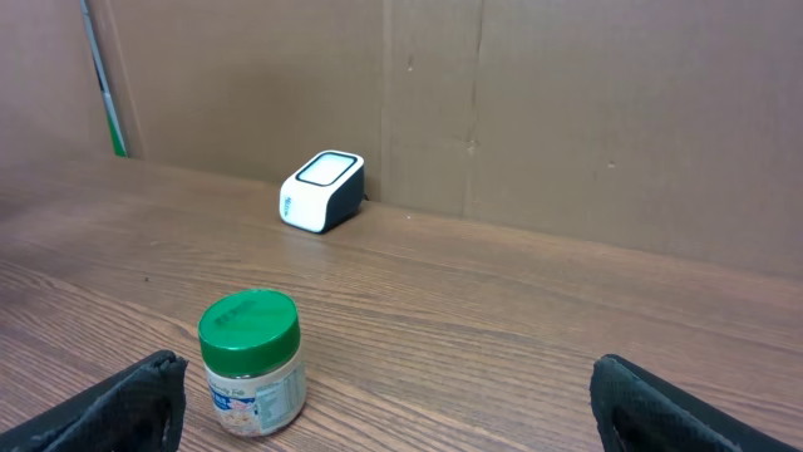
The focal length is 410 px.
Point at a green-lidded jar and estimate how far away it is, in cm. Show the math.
Pixel: (249, 332)
Edge pixels: (206, 369), (300, 356)
Apparent size = sqrt((300 - 206)^2 + (369 - 356)^2) = 95 px
Physical size: about 6.0 cm
Depth = focal length * physical size / apparent size = 410 * 6.0 / 95 = 25.9 cm
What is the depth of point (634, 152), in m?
0.522
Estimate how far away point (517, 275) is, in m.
0.493
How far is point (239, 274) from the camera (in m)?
0.482
